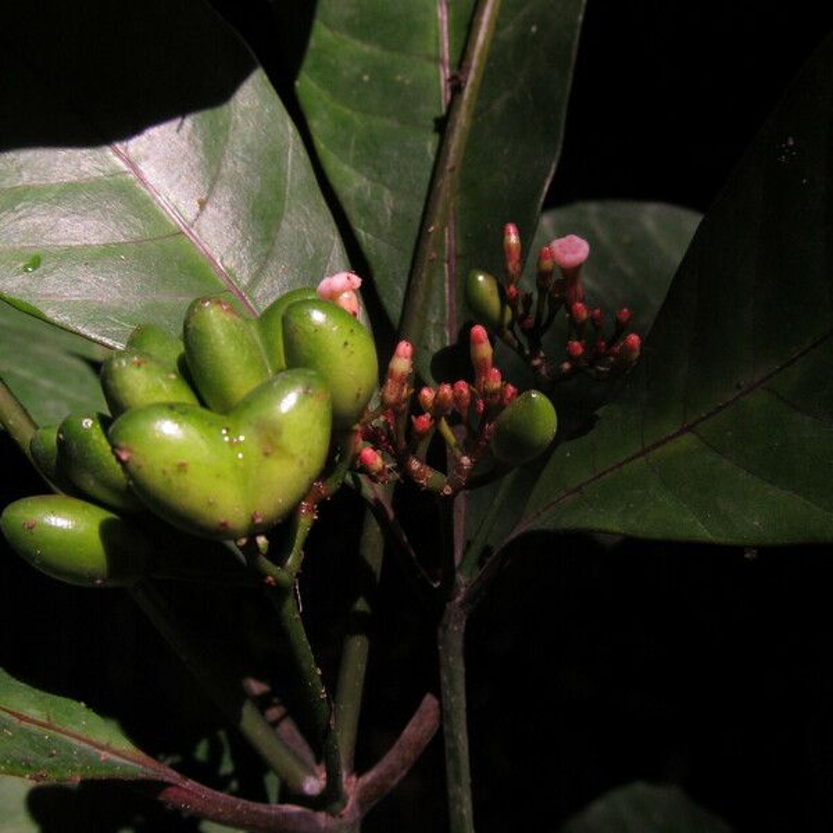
Input: What's the camera's distance to the plant stem located at (357,640)?
Output: Close to 182mm.
Input: Can you tell how far the flower bud cluster located at (543,311) is from the camera?
Output: It's about 190mm away.
Input: How much jaw opening does the flower bud cluster located at (543,311) require?
Output: I'd put it at 21mm.
Input: How do the pink flower bud located at (571,264) and the green fruit located at (229,456) compare, which is closer to the camera?
Output: The green fruit is closer to the camera.
